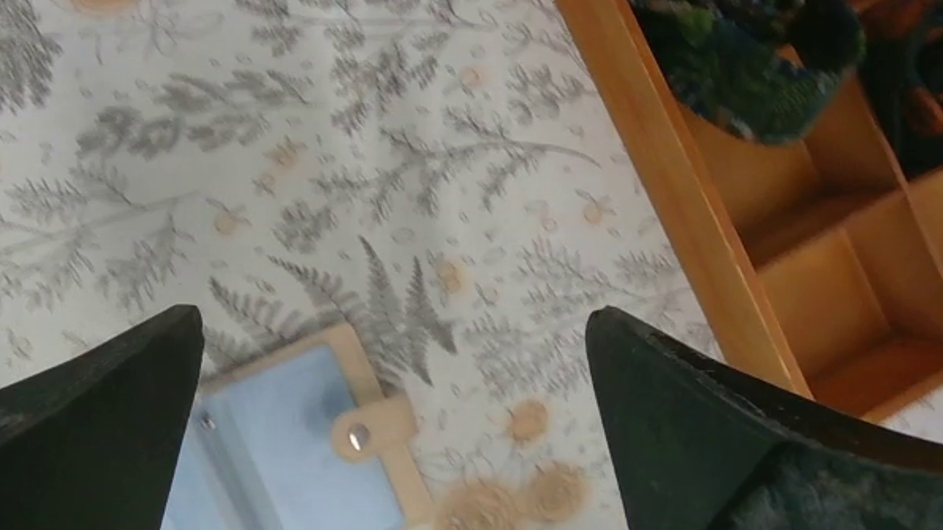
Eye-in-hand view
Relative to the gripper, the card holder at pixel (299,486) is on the left.
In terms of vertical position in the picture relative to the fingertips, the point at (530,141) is further up.
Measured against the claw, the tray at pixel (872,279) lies right.
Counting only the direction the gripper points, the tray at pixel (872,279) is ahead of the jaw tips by 12 cm.
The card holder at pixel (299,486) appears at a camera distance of 31 cm.
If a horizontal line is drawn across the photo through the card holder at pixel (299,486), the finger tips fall above it.
